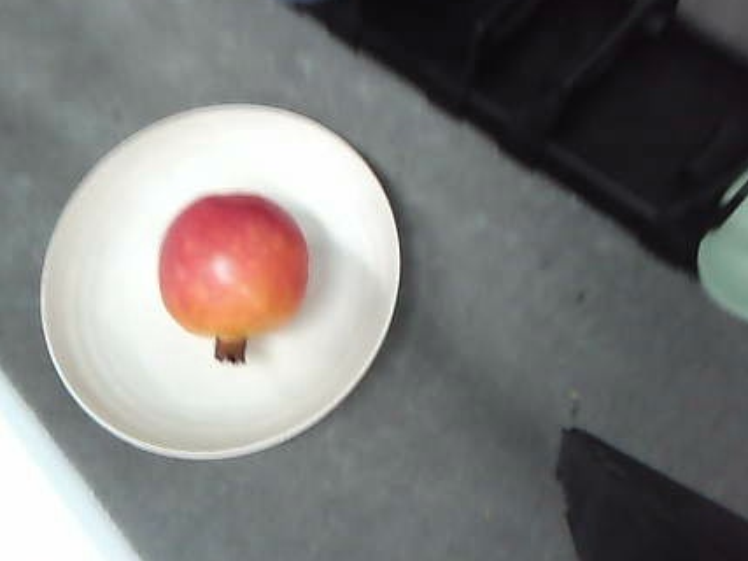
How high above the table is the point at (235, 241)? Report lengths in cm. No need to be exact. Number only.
7
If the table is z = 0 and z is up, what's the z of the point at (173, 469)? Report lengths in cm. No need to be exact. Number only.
0
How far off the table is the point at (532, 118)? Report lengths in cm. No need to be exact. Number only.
2
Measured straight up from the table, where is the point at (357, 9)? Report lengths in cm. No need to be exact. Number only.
3
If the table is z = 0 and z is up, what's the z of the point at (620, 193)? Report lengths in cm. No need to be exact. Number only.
2
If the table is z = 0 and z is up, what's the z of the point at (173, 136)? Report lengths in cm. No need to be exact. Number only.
2
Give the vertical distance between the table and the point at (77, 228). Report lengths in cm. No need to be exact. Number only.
2
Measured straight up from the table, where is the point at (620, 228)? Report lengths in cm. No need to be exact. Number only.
0
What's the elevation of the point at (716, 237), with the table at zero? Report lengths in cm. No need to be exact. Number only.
3
